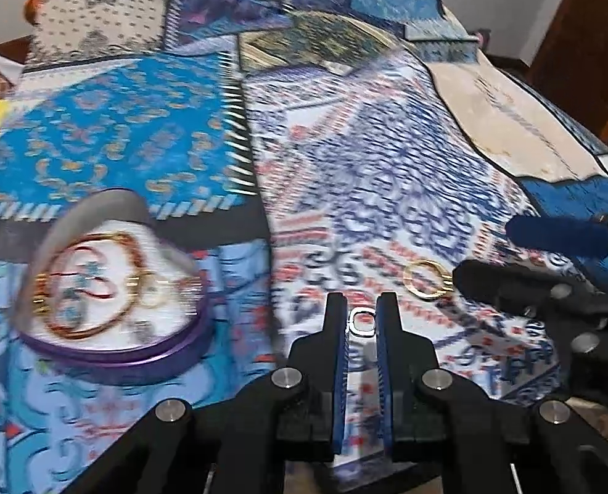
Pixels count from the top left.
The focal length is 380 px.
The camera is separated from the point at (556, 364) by 13.0 cm.
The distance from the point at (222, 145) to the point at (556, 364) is 24.0 cm.
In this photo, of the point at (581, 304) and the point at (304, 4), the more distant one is the point at (304, 4).
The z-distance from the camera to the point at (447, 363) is 14.1 cm.
